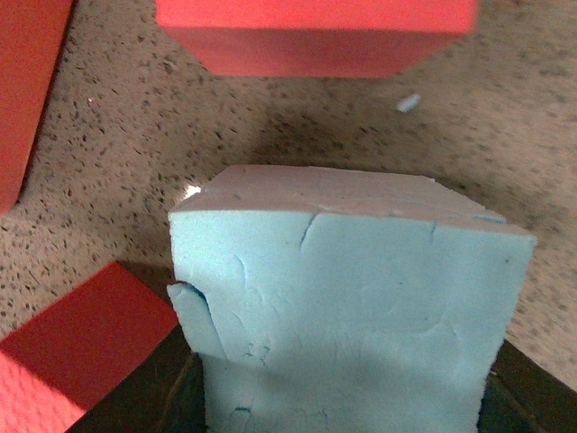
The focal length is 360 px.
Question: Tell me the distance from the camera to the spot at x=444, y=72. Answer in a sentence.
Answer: By my estimate, the spot at x=444, y=72 is 12.2 cm from the camera.

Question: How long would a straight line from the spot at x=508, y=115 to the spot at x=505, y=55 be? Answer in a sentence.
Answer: The segment joining the spot at x=508, y=115 and the spot at x=505, y=55 has a length of 2.0 cm.

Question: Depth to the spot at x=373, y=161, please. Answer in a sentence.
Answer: The spot at x=373, y=161 appears at a camera distance of 12.8 cm.

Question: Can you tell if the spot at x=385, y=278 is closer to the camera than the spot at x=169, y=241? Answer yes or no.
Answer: Yes.

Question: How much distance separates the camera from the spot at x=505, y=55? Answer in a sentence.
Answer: The spot at x=505, y=55 lies at roughly 12.2 cm from the camera.

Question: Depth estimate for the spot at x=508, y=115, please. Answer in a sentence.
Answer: The camera's distance to the spot at x=508, y=115 comes out to 12.6 cm.

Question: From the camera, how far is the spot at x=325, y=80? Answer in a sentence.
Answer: By my estimate, the spot at x=325, y=80 is 12.2 cm from the camera.

